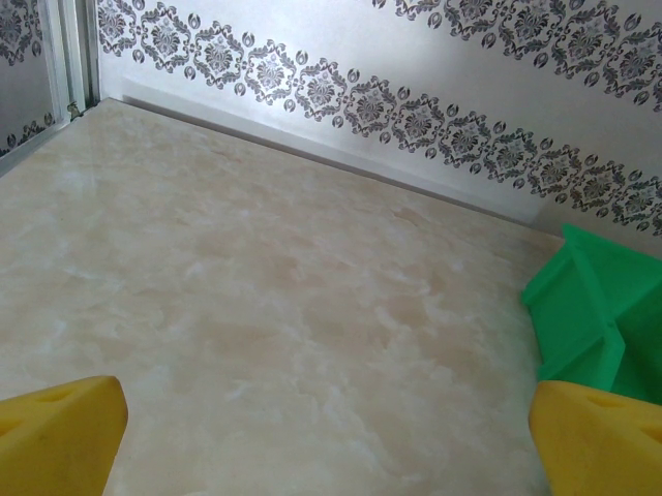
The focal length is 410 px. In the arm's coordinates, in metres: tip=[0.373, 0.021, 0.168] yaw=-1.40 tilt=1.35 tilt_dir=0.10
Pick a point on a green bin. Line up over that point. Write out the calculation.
Green bin: pixel (595, 300)
Spot straight below the gripper: below the image
Error right in the image ≈ 0.230 m
Error up in the image ≈ 0.160 m
Image right, in the arm's axes = (cos(yaw), sin(yaw)) = (cos(-1.40), sin(-1.40)) = (0.170, -0.985)
Image up, in the arm's axes = (-sin(yaw), cos(yaw)) = (0.985, 0.170)
Move = error right * image right + error up * image up = 0.230 * (0.170, -0.985) + 0.160 * (0.985, 0.170) = (0.197, -0.199) m
Goal = tip + move = (0.373, 0.021) + (0.197, -0.199) = (0.570, -0.178) m
Distance to move = sqrt(0.197^2 + (-0.199)^2) = 0.280 m
Lined up to begin with (within 0.02 m)? 0.280 >= 0.02, so no
